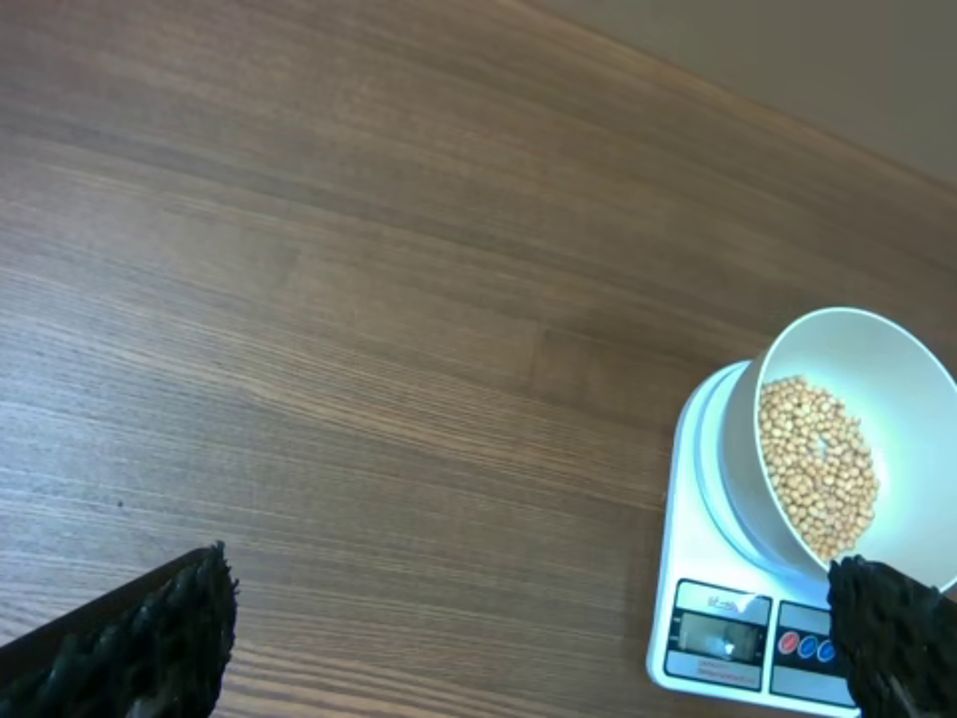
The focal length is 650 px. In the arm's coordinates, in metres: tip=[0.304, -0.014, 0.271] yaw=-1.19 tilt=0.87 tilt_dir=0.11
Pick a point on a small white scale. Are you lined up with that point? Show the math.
Small white scale: at (738, 647)
Going straight down, the gripper lands at: (385, 604)
Offset right in the image ~ 0.208 m
Offset up in the image ~ -0.023 m
Image right, in the arm's axes = (cos(yaw), sin(yaw)) = (cos(-1.19), sin(-1.19)) = (0.372, -0.928)
Image up, in the arm's axes = (-sin(yaw), cos(yaw)) = (0.928, 0.372)
Move = offset right * image right + offset up * image up = 0.208 * (0.372, -0.928) + (-0.023) * (0.928, 0.372) = (0.056, -0.202) m
Goal = tip + move = (0.304, -0.014) + (0.056, -0.202) = (0.360, -0.216) m
Length of the move = sqrt(0.056**2 + (-0.202)**2) = 0.210 m
Lined up (within 0.02 m)? 0.210 >= 0.02, so no
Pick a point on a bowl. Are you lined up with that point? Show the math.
Bowl: at (858, 358)
Going straight down, the gripper lands at: (385, 604)
Offset right in the image ~ 0.278 m
Offset up in the image ~ 0.151 m
Image right, in the arm's axes = (cos(yaw), sin(yaw)) = (cos(-1.19), sin(-1.19)) = (0.372, -0.928)
Image up, in the arm's axes = (-sin(yaw), cos(yaw)) = (0.928, 0.372)
Move = offset right * image right + offset up * image up = 0.278 * (0.372, -0.928) + 0.151 * (0.928, 0.372) = (0.244, -0.202) m
Goal = tip + move = (0.304, -0.014) + (0.244, -0.202) = (0.548, -0.216) m
Length of the move = sqrt(0.244**2 + (-0.202)**2) = 0.317 m
Lined up (within 0.02 m)? 0.317 >= 0.02, so no
